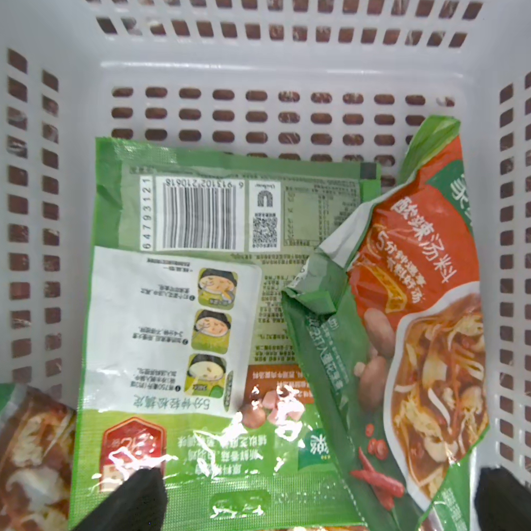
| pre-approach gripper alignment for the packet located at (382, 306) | 26 millimeters right, then 12 millimeters up |
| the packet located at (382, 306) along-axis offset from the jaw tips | 69 millimeters |
